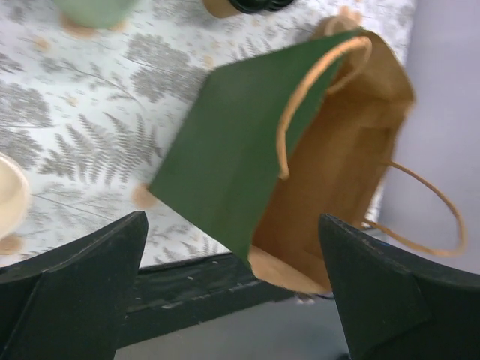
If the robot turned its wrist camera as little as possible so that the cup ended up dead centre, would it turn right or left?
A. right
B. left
B
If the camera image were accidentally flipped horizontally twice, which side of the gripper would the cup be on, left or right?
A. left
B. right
A
